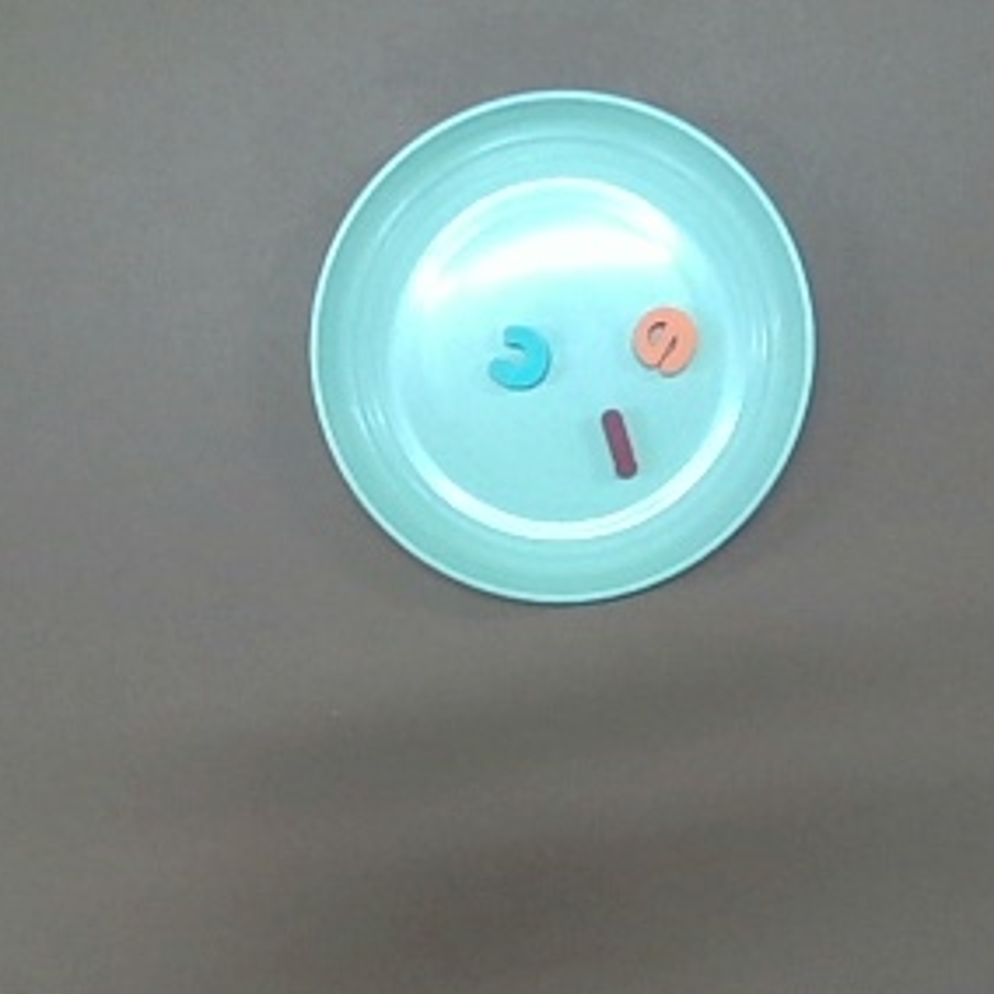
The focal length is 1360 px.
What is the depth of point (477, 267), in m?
0.546
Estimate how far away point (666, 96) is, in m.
0.539
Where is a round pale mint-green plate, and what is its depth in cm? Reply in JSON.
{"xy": [554, 215], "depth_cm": 54.1}
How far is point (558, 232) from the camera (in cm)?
54.2
